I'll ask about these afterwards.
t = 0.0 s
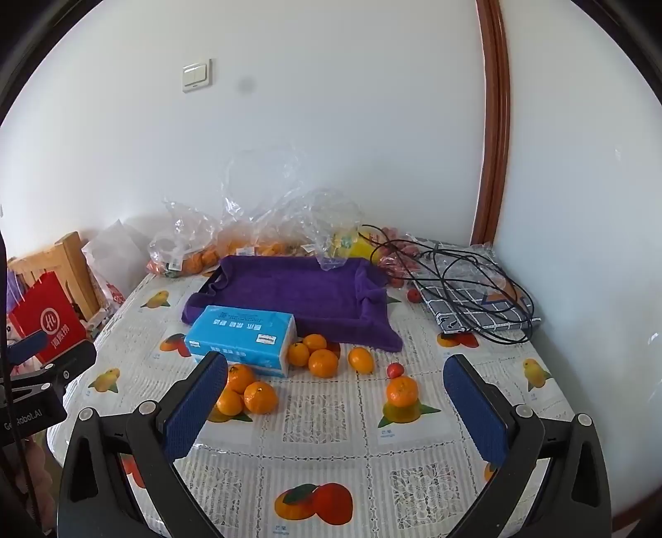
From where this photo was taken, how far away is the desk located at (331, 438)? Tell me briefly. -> Depth: 26.1 cm.
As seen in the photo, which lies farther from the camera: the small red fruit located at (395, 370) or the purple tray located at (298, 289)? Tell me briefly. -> the purple tray
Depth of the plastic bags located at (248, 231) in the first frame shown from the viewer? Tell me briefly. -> Somewhere near 55.2 cm.
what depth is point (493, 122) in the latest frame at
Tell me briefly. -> Depth: 47.9 cm.
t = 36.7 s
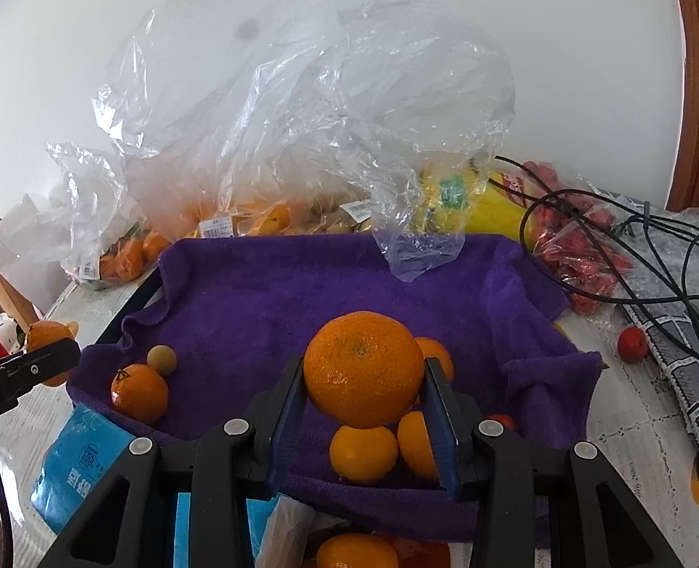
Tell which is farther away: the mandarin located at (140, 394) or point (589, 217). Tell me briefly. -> Probably point (589, 217).
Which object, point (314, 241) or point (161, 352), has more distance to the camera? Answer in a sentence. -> Point (314, 241) is deeper.
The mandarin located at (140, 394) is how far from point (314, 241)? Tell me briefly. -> Straight line: 19.0 cm.
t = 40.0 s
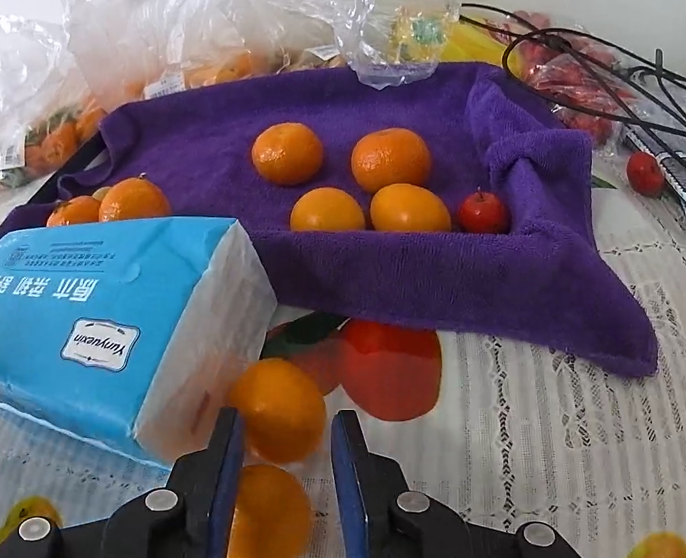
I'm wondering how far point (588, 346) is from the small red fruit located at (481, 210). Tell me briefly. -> Roughly 7.6 cm in a straight line.
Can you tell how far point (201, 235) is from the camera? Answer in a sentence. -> It's roughly 13.7 cm from the lens.
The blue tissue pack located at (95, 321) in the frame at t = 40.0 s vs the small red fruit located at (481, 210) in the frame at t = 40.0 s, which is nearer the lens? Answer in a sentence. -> It looks like the blue tissue pack is nearer.
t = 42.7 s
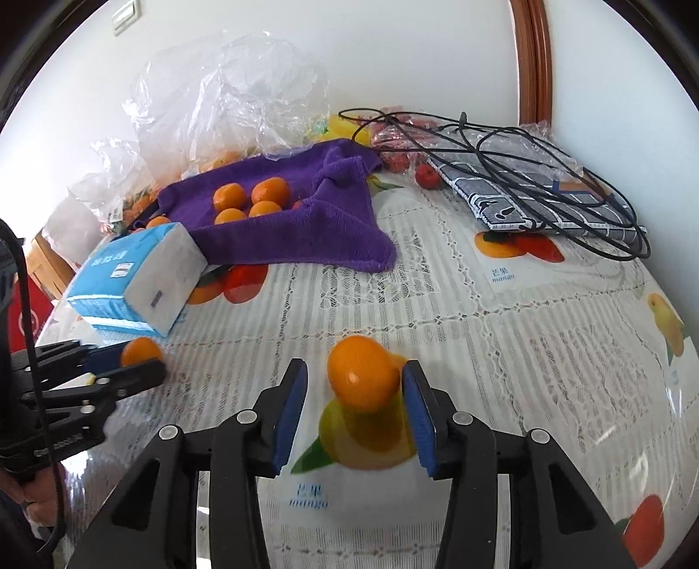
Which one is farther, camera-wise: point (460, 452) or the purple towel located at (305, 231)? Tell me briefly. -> The purple towel located at (305, 231), I'd say.
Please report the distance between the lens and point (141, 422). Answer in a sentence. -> It's roughly 12.2 cm from the lens.
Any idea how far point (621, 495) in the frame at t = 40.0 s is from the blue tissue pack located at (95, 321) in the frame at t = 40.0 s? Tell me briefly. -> Roughly 18.6 cm.
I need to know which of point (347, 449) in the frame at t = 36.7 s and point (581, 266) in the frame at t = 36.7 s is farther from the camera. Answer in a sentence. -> I'd go with point (581, 266) in the frame at t = 36.7 s.
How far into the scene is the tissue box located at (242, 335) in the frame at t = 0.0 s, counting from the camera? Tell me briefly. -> 33.1 cm from the camera.
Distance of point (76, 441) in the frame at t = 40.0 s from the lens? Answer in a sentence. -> Its depth is about 14.7 cm.
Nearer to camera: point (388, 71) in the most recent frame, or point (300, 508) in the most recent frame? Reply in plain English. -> Point (300, 508) in the most recent frame, by the look of it.
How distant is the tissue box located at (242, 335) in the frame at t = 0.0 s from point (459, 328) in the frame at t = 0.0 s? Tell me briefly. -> Somewhere around 34.6 cm.
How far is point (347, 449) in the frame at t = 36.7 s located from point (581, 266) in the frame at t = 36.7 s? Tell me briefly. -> Around 22.0 cm.
